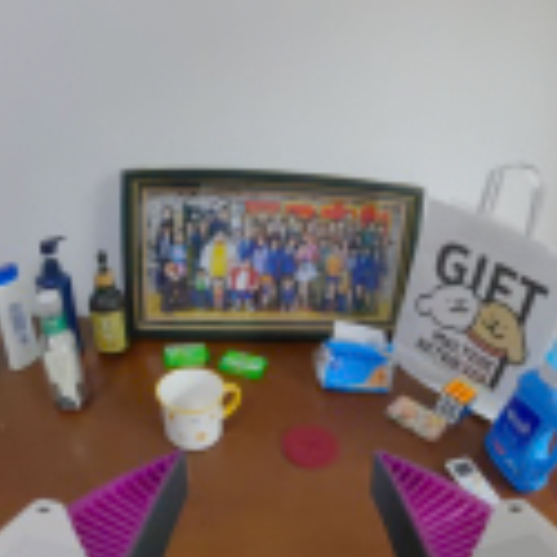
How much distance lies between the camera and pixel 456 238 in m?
0.62

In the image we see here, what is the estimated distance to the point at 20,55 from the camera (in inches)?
22.71

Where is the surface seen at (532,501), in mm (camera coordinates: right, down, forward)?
(400, 339, 433)

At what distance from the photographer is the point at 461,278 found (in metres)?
0.63

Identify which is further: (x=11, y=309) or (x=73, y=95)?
(x=73, y=95)

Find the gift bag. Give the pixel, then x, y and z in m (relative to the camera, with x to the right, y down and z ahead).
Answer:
[487,309], at (0.357, 0.047, 0.596)

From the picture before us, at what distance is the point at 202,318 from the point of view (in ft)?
2.57

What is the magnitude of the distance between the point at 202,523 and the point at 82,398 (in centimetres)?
29.7

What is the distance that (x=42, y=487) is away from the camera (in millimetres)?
407

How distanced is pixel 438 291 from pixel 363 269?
188mm

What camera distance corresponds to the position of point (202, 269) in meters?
0.76

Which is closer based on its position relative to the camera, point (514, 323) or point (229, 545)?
point (229, 545)

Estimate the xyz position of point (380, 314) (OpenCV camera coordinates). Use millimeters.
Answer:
(228, 77, 845)

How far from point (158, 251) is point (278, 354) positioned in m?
0.32

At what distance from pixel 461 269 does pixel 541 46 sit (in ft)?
2.41

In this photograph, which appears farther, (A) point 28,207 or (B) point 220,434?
(A) point 28,207

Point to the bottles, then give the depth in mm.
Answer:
(28, 318), 628 mm

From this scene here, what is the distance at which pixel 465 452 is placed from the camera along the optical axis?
546mm

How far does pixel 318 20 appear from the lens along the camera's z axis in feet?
2.17
